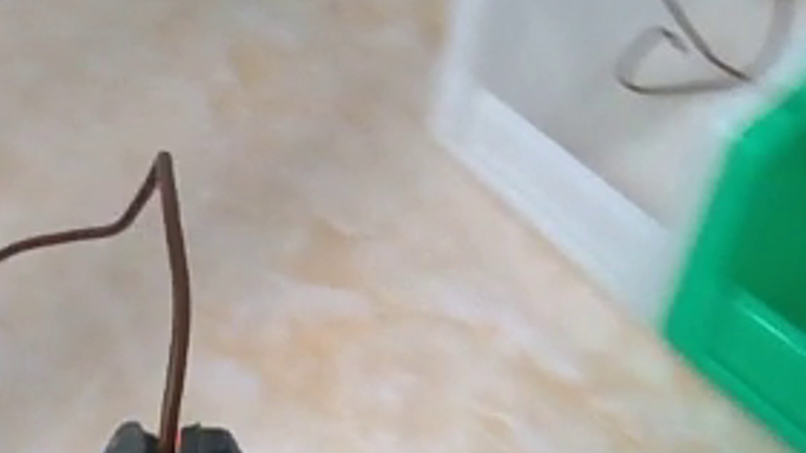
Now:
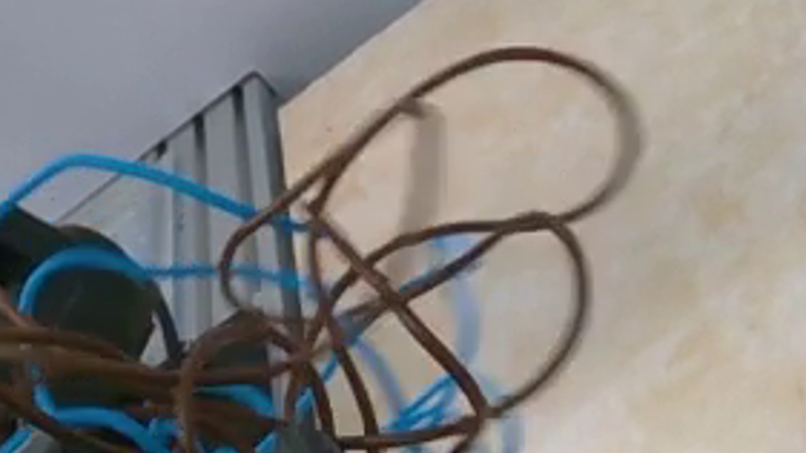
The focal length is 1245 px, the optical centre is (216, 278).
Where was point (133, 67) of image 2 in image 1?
out of view
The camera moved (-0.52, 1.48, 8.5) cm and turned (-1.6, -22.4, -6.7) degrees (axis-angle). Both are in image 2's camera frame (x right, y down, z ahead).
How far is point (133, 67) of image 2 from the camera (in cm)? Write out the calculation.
In image 1: out of view, so can't triangulate
Estimated depth ≈ 72.6 cm
